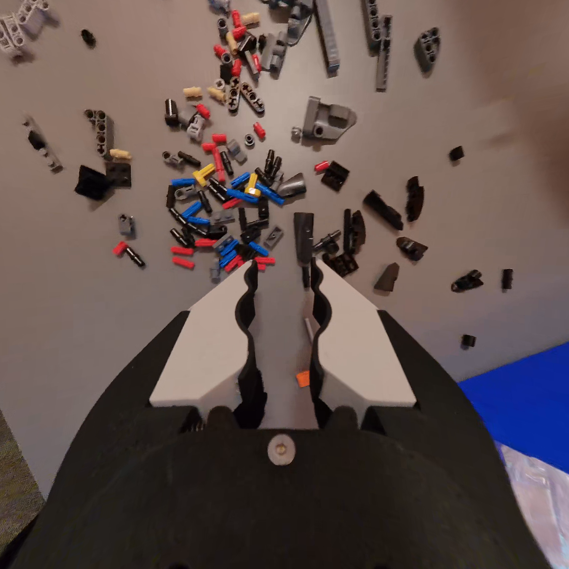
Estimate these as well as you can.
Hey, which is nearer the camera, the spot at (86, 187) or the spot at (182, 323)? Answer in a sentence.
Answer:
The spot at (182, 323) is closer to the camera.
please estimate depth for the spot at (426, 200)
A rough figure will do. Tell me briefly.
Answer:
About 0.19 m from the camera.
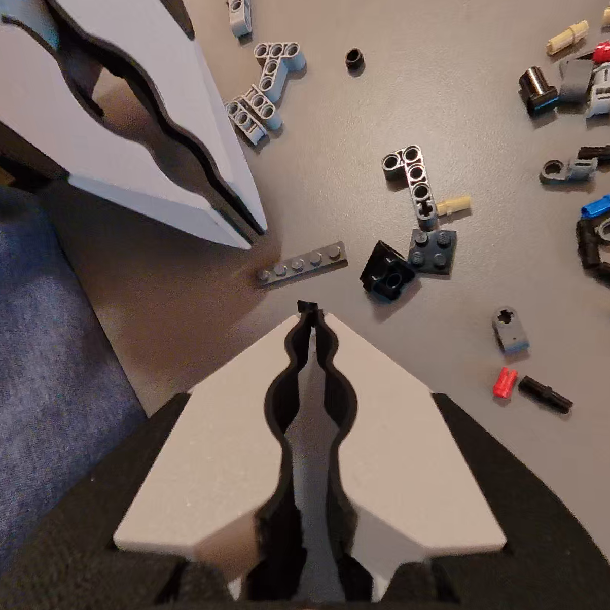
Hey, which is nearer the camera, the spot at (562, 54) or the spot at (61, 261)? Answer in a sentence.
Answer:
The spot at (562, 54) is closer to the camera.
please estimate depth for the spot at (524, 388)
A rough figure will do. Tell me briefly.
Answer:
About 0.13 m from the camera.
